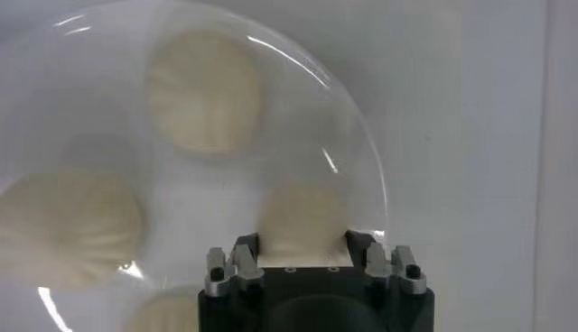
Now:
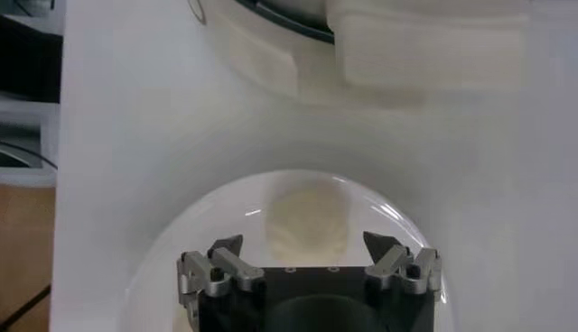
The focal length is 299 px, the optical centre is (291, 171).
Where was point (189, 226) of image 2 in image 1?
[22, 70]
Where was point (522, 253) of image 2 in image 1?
[464, 144]
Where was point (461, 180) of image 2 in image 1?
[402, 54]
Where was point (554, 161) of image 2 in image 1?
[499, 42]
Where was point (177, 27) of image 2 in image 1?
out of view
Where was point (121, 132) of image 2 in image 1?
out of view
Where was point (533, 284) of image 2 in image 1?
[473, 178]
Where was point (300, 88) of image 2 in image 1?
out of view
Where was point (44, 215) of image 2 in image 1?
out of view
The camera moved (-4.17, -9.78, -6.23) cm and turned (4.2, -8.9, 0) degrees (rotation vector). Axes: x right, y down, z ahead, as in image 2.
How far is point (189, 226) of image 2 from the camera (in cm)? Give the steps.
In image 1: (22, 70)
Lens distortion: small
Without the rotation = (22, 70) rotated by (-4.2, 8.9, 0) degrees = (100, 104)
Shift in y = 104 - 226 = -122 px
Pixels from centre = 104 - 171 = -67 px
Depth = (focal length · move down - pixels from centre · move ahead) / shift = (299 · (-9.78) - (-67) · (-6.23)) / (-122) = (-2924.22 - 417.41) / (-122) = -3341.63 / (-122) = 27.4 cm
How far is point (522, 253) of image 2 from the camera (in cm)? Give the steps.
In image 1: (464, 144)
Lens distortion: small
Without the rotation = (464, 144) rotated by (-4.2, 8.9, 0) degrees = (532, 164)
Shift in y = 164 - 253 = -89 px
Pixels from centre = 164 - 171 = -7 px
Depth = (focal length · move down - pixels from centre · move ahead) / shift = (299 · (-9.78) - (-7) · (-6.23)) / (-89) = (-2924.22 - 43.61) / (-89) = -2967.83 / (-89) = 33.3 cm
